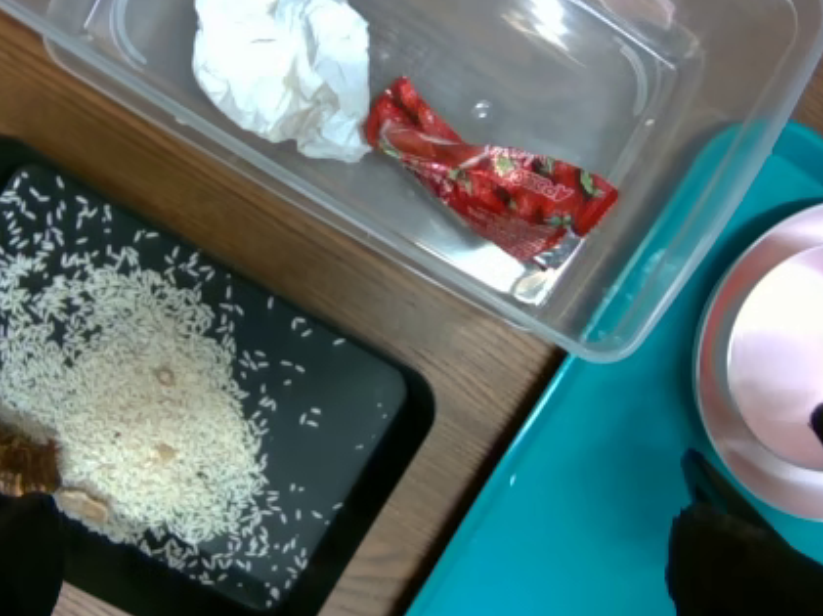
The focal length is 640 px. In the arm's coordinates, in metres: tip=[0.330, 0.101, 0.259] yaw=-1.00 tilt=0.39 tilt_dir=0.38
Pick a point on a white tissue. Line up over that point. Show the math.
White tissue: at (282, 30)
Going straight down, the gripper lands at: (332, 329)
Offset right in the picture ≈ -0.025 m
Offset up in the picture ≈ 0.149 m
Picture right, in the arm's axes = (cos(yaw), sin(yaw)) = (cos(-1.00), sin(-1.00)) = (0.540, -0.841)
Picture up, in the arm's axes = (-sin(yaw), cos(yaw)) = (0.841, 0.540)
Move = offset right · picture right + offset up · picture up = -0.025 · (0.540, -0.841) + 0.149 · (0.841, 0.540) = (0.112, 0.101) m
Target = tip + move = (0.330, 0.101) + (0.112, 0.101) = (0.442, 0.202) m
Distance to move = √(0.112² + 0.101²) = 0.151 m
Lined up before moving (within 0.02 m)? 0.151 ≥ 0.02, so no
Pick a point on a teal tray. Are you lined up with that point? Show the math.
Teal tray: at (544, 585)
Going straight down, the gripper lands at: (332, 329)
Offset right in the picture ≈ 0.128 m
Offset up in the picture ≈ -0.155 m
Picture right, in the arm's axes = (cos(yaw), sin(yaw)) = (cos(-1.00), sin(-1.00)) = (0.540, -0.841)
Picture up, in the arm's axes = (-sin(yaw), cos(yaw)) = (0.841, 0.540)
Move = offset right · picture right + offset up · picture up = 0.128 · (0.540, -0.841) + (-0.155) · (0.841, 0.540) = (-0.061, -0.191) m
Target = tip + move = (0.330, 0.101) + (-0.061, -0.191) = (0.269, -0.090) m
Distance to move = √((-0.061)² + (-0.191)²) = 0.201 m
Lined up (within 0.02 m)? 0.201 ≥ 0.02, so no
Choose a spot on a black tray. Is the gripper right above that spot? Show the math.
Black tray: at (343, 460)
Going straight down, the gripper lands at: (332, 329)
Offset right in the picture ≈ 0.007 m
Offset up in the picture ≈ -0.076 m
Picture right, in the arm's axes = (cos(yaw), sin(yaw)) = (cos(-1.00), sin(-1.00)) = (0.540, -0.841)
Picture up, in the arm's axes = (-sin(yaw), cos(yaw)) = (0.841, 0.540)
Move = offset right · picture right + offset up · picture up = 0.007 · (0.540, -0.841) + (-0.076) · (0.841, 0.540) = (-0.060, -0.047) m
Target = tip + move = (0.330, 0.101) + (-0.060, -0.047) = (0.270, 0.054) m
Distance to move = √((-0.060)² + (-0.047)²) = 0.076 m
Lined up (within 0.02 m)? 0.076 ≥ 0.02, so no
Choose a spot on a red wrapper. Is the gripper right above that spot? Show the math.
Red wrapper: at (526, 198)
Going straight down, the gripper lands at: (332, 329)
Offset right in the picture ≈ 0.093 m
Offset up in the picture ≈ 0.070 m
Picture right, in the arm's axes = (cos(yaw), sin(yaw)) = (cos(-1.00), sin(-1.00)) = (0.540, -0.841)
Picture up, in the arm's axes = (-sin(yaw), cos(yaw)) = (0.841, 0.540)
Move = offset right · picture right + offset up · picture up = 0.093 · (0.540, -0.841) + 0.070 · (0.841, 0.540) = (0.109, -0.040) m
Target = tip + move = (0.330, 0.101) + (0.109, -0.040) = (0.439, 0.061) m
Distance to move = √(0.109² + (-0.040)²) = 0.116 m
Lined up (within 0.02 m)? 0.116 ≥ 0.02, so no
